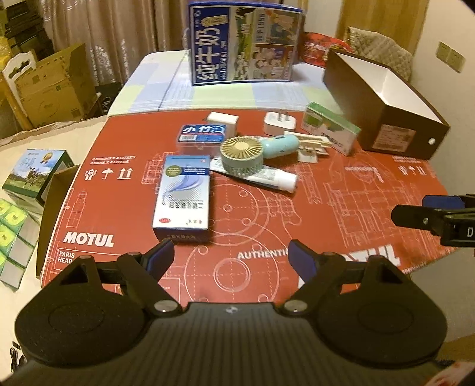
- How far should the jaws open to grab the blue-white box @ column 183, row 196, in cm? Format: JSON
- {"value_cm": 6.5}
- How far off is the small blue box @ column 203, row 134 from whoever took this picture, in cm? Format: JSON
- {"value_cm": 35.4}
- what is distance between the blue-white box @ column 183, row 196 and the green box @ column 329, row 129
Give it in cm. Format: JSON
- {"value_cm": 30.1}
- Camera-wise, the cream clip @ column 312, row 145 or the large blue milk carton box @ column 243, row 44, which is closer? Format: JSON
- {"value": "cream clip"}
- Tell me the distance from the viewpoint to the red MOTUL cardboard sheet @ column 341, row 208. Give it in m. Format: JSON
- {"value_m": 0.311}
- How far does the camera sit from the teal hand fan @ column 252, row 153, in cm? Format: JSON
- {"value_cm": 31.0}
